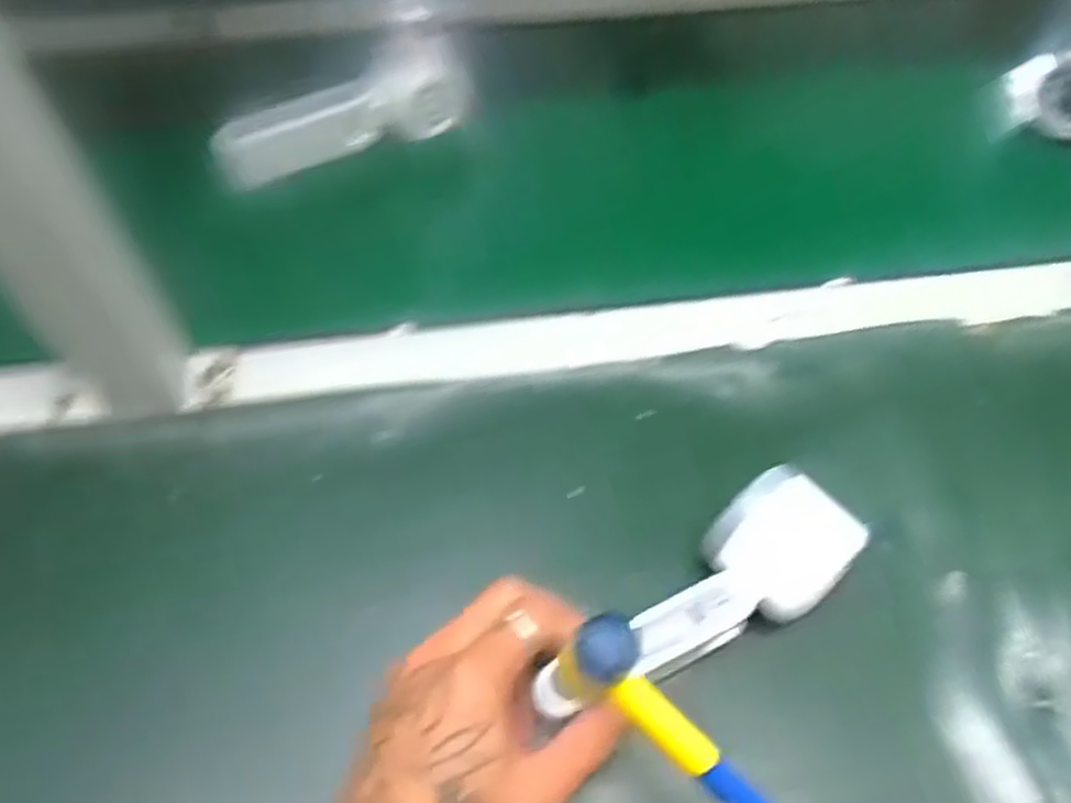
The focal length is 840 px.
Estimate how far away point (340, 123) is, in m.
0.55
